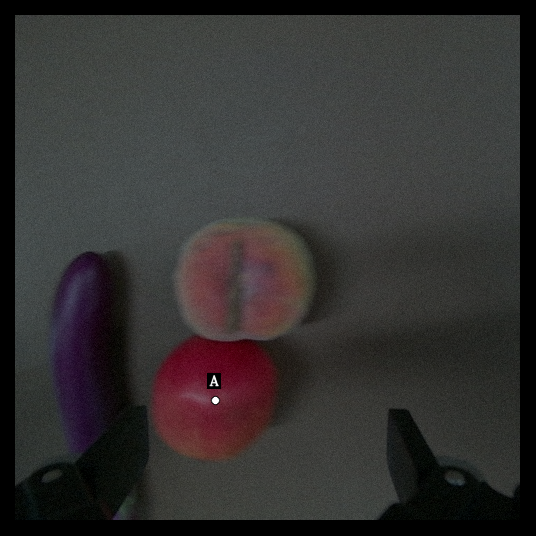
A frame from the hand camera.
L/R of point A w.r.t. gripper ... left
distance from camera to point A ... 9 inches
